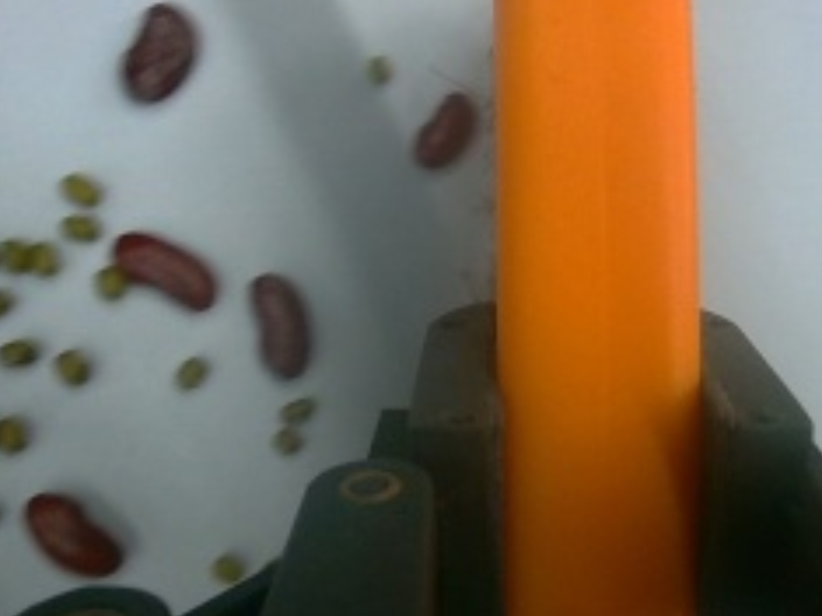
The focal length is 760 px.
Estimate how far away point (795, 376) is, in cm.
18.3
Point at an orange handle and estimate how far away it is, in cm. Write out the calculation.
Position in the image: (596, 131)
Edge pixels: (501, 378), (697, 378)
Apparent span = 697 - 501 = 196 px
Real span ≈ 1.8 cm
Depth = focal length · real span / apparent span = 760 · 1.8 / 196 = 7.0 cm
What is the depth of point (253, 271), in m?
0.13
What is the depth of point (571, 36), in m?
0.07
